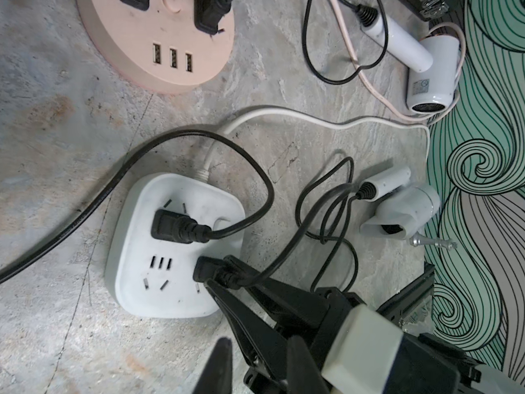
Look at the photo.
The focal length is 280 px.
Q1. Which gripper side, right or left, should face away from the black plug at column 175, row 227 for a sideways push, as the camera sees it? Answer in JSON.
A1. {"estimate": "right"}

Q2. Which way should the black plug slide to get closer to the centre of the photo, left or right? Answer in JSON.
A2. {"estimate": "right"}

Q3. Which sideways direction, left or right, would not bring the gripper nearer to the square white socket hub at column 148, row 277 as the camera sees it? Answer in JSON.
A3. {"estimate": "right"}

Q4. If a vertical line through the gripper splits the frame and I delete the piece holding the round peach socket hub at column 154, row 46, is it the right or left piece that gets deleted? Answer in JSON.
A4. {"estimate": "left"}

